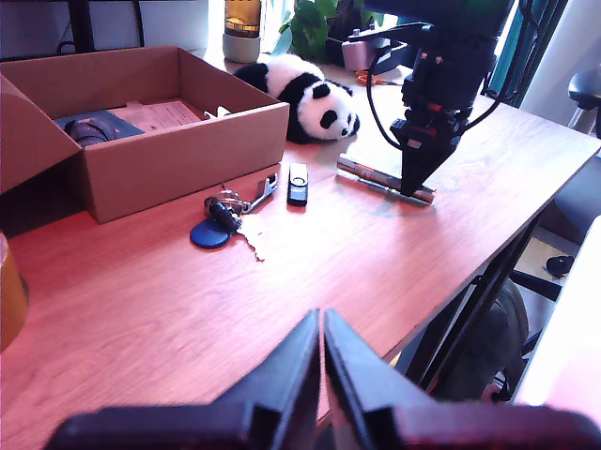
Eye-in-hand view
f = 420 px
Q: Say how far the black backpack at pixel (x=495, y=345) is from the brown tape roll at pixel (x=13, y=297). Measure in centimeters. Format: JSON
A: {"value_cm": 92.4}
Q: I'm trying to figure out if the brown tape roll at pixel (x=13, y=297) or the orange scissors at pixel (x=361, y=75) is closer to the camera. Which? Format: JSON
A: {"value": "brown tape roll"}
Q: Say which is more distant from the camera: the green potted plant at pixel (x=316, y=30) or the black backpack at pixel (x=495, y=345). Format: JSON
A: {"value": "black backpack"}
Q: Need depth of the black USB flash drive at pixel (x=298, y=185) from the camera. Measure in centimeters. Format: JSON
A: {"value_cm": 42.5}
